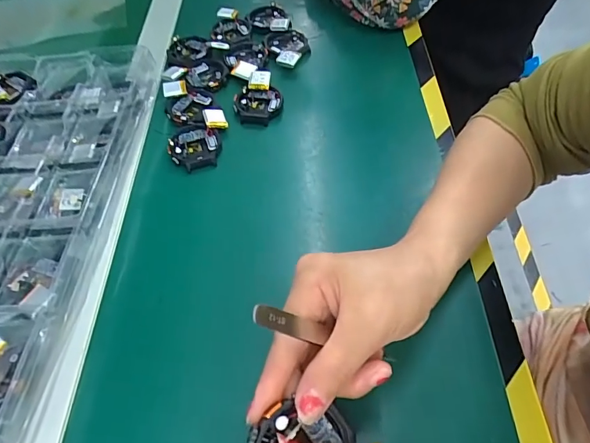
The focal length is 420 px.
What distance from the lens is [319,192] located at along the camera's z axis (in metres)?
0.373

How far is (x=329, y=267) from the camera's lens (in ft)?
0.725

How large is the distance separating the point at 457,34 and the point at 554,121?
324 millimetres

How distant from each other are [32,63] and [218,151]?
23.2cm

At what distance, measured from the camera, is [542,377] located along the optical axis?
1.349ft

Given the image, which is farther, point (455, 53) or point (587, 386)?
point (455, 53)

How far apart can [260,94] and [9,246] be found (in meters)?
0.265

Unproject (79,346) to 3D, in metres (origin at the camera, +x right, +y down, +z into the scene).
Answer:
(-0.154, 0.089, 0.301)

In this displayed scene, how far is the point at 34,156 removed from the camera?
395mm

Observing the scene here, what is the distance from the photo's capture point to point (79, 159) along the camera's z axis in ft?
1.248

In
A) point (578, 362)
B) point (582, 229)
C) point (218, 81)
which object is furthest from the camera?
point (582, 229)

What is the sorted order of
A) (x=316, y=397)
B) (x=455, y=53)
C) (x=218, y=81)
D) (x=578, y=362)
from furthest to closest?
(x=455, y=53)
(x=218, y=81)
(x=578, y=362)
(x=316, y=397)

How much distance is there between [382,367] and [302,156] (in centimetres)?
23.4

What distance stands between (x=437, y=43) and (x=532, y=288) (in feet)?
2.658

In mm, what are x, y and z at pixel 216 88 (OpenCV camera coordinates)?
(-84, -142, 447)

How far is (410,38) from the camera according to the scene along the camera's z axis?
0.525 m

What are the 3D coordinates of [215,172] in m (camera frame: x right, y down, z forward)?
(-0.074, -0.045, 0.390)

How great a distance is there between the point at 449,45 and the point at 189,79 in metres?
0.355

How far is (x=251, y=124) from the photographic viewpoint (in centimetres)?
42.0

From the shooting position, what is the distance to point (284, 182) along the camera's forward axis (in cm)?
38.8

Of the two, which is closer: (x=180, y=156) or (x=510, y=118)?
(x=510, y=118)

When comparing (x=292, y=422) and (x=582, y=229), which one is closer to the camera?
(x=292, y=422)

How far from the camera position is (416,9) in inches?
18.76
